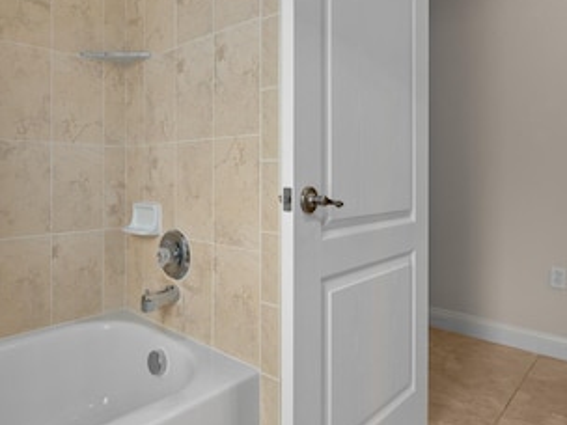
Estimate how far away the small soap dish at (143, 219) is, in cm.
170.4
